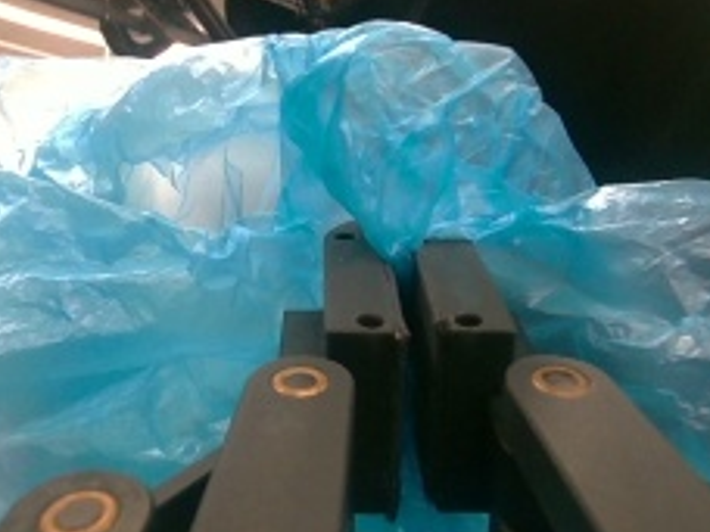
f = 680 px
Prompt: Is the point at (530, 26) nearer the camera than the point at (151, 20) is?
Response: yep

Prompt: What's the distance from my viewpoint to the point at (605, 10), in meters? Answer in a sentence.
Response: The range from the camera to the point at (605, 10) is 1.26 m.

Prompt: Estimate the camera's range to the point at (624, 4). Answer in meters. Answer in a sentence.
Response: The z-distance from the camera to the point at (624, 4) is 1.23 m.

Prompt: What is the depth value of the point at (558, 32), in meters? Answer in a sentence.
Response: The depth of the point at (558, 32) is 1.34 m.

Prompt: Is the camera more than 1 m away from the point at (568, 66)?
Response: yep

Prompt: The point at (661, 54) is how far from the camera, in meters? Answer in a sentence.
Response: In camera coordinates, the point at (661, 54) has a depth of 1.21 m.

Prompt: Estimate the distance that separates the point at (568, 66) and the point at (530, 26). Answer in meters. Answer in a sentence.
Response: In the real scene, the point at (568, 66) and the point at (530, 26) are separated by 0.12 m, point to point.

